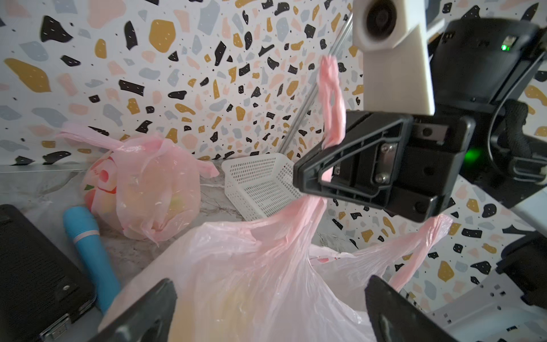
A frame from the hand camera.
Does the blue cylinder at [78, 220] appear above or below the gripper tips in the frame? Above
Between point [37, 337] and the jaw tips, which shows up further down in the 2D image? Point [37, 337]
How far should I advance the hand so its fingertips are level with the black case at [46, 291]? 10.3cm
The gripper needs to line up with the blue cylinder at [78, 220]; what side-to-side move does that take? Left: 35.5cm
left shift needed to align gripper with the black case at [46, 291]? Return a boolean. True
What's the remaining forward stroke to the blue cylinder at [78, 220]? 22.1cm
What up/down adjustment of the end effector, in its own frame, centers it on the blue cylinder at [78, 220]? Down: 13.6cm
